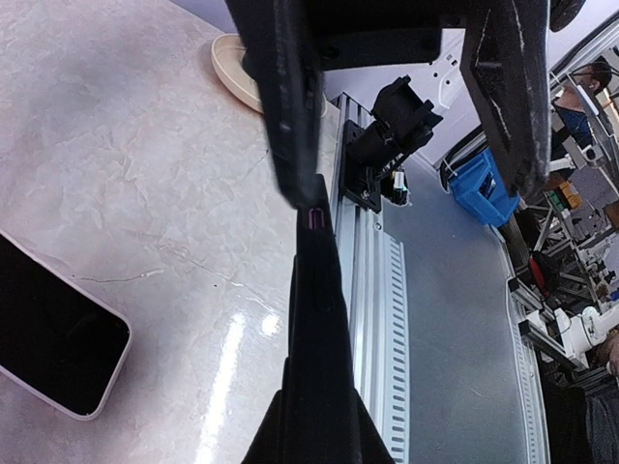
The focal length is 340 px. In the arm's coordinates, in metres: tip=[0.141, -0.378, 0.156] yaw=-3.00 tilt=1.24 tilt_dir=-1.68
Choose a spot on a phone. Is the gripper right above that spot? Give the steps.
Phone: pixel (65, 343)
Where the gripper would land: (182, 431)
Error right in the image ≈ -0.087 m
Error up in the image ≈ 0.033 m
Image right, in the arm's axes = (cos(yaw), sin(yaw)) = (cos(-3.00), sin(-3.00)) = (-0.990, -0.141)
Image up, in the arm's axes = (-sin(yaw), cos(yaw)) = (0.141, -0.990)
Move = error right * image right + error up * image up = -0.087 * (-0.990, -0.141) + 0.033 * (0.141, -0.990) = (0.091, -0.020) m
New position = tip + move = (0.141, -0.378) + (0.091, -0.020) = (0.232, -0.398) m
Distance to move = sqrt(0.091^2 + (-0.020)^2) = 0.093 m
Lined up (within 0.02 m)? 0.093 >= 0.02, so no
